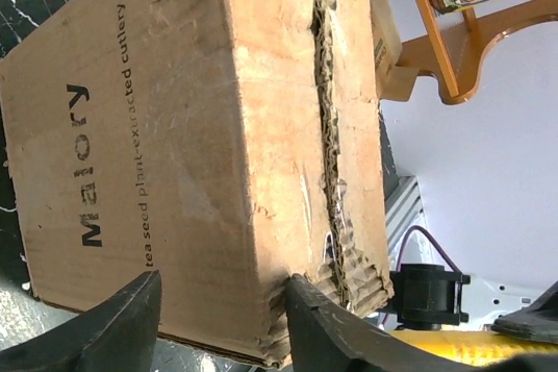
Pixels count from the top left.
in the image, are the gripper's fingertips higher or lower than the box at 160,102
lower

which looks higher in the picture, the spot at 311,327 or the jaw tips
the jaw tips

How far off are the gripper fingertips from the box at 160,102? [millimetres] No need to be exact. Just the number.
71

